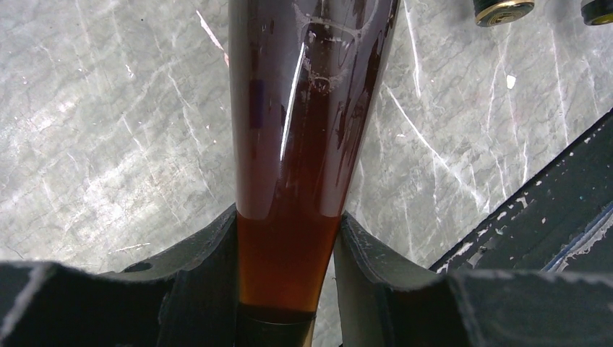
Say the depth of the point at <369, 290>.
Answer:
7.0 cm or so.
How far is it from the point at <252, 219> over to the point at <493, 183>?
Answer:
roughly 19.7 cm
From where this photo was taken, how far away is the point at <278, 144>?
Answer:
It's about 10.7 cm away.
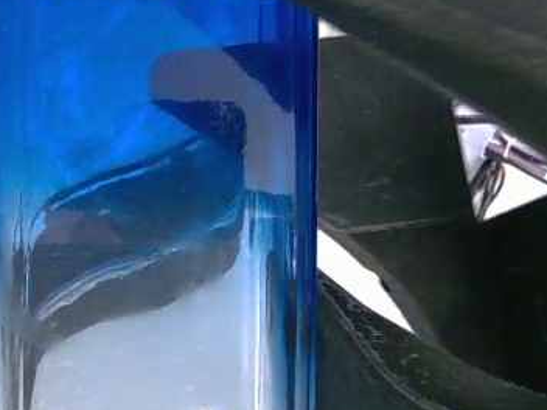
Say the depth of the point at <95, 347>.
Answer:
9.9 cm or so.
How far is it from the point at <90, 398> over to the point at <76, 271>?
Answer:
roughly 2.0 cm
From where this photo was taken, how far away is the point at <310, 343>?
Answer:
It's about 10.7 cm away.
